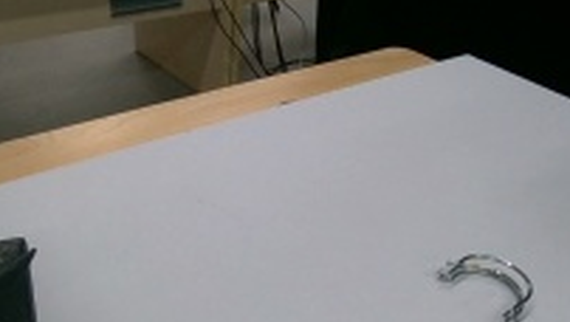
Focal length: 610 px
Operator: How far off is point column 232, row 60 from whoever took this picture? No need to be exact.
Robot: Approximately 1.89 m.
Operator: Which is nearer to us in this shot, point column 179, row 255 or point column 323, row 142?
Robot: Point column 179, row 255.
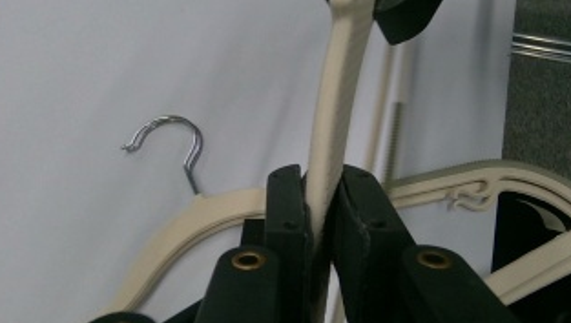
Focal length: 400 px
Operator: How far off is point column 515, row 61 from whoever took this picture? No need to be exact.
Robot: Approximately 1.19 m.
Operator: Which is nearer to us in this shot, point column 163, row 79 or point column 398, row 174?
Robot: Point column 398, row 174.
